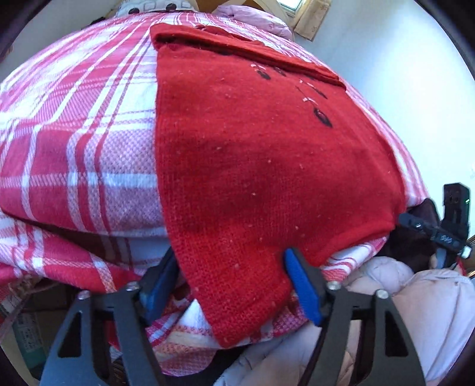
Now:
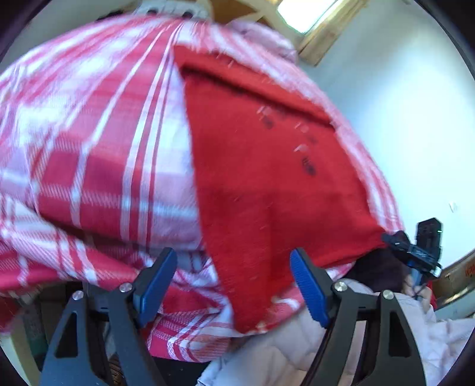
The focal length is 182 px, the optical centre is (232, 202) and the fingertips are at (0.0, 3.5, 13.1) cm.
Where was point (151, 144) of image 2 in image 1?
[110, 108]
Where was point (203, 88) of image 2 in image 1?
[182, 50]
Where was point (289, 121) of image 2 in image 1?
[290, 77]
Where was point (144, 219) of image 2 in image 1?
[95, 196]
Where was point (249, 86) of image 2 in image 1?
[238, 46]
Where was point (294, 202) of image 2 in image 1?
[308, 157]
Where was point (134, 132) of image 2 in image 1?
[94, 102]
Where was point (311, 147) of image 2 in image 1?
[322, 100]
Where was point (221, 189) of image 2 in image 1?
[194, 136]
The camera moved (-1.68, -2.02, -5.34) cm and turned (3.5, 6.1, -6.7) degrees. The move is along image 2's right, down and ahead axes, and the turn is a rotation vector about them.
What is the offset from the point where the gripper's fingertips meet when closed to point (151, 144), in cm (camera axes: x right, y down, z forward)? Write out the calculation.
Match in image 1: (110, 108)
Lens distortion: too large to triangulate
Depth by eye ~ 14.0 cm
Right of the camera ~ -7.0 cm
Down from the camera ~ -5.0 cm
From the fingertips = (right, down, depth) - fingertips = (-7.0, -5.0, 14.0) - (0.0, 3.5, 13.1) = (-7.0, -8.5, 0.9) cm
Between the fingers? no
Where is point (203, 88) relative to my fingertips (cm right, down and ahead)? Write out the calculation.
Match in image 1: (182, 50)
Lens distortion: too large to triangulate
Depth by eye ~ 20.9 cm
Right of the camera ~ -3.8 cm
Down from the camera ~ -15.4 cm
From the fingertips = (right, down, depth) - fingertips = (-3.8, -15.4, 20.9) - (0.0, 3.5, 13.1) = (-3.8, -18.9, 7.8) cm
Between the fingers? no
